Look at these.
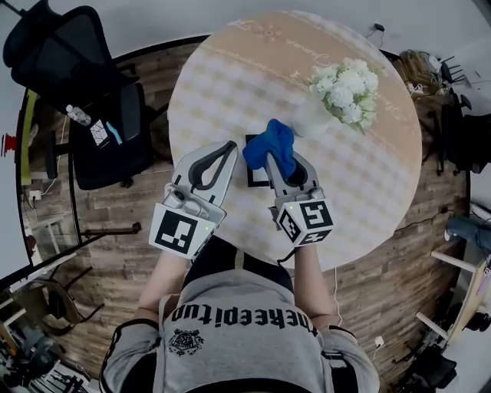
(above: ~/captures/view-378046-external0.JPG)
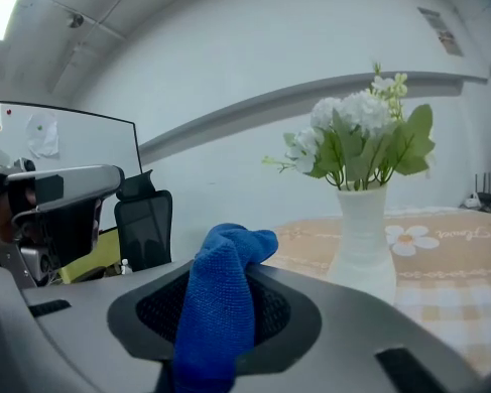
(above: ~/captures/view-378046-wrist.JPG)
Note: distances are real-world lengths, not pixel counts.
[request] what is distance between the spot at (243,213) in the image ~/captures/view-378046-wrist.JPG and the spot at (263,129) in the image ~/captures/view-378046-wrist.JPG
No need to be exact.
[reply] Roughly 66 cm.
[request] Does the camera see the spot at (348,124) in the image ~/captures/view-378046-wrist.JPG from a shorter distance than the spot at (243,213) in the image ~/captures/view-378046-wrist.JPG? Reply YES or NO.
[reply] YES.
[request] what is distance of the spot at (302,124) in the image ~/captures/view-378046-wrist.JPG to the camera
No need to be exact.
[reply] Roughly 98 cm.
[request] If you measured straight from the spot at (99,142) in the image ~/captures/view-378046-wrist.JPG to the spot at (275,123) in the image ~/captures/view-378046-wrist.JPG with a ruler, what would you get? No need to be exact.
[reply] Roughly 131 cm.
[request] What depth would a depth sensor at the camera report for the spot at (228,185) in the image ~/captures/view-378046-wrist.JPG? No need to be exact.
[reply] Roughly 118 cm.
